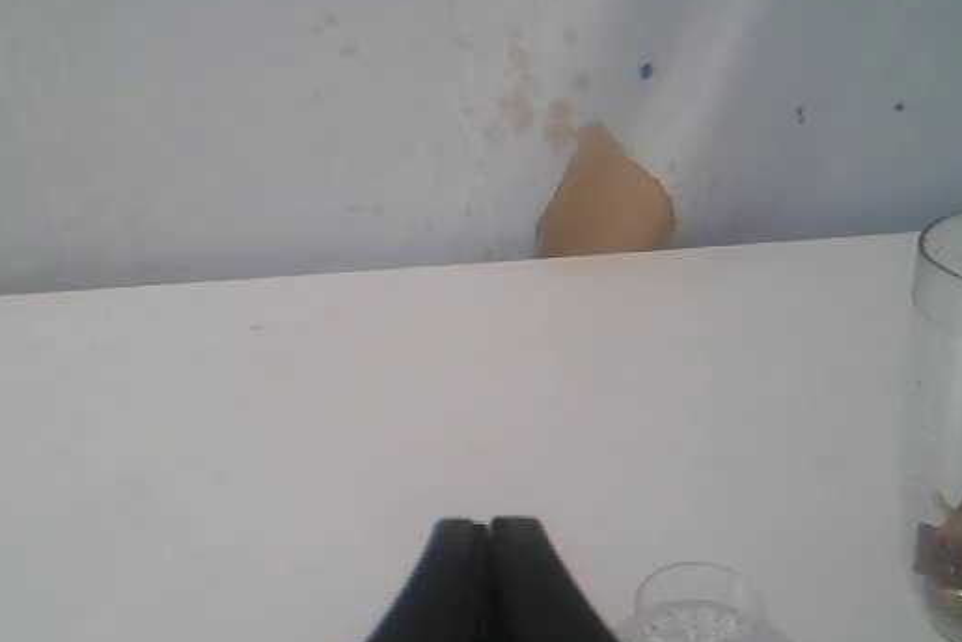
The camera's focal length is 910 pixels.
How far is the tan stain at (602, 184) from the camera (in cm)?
72.7
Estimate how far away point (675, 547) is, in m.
0.406
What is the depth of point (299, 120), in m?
0.672
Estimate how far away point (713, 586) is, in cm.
31.4
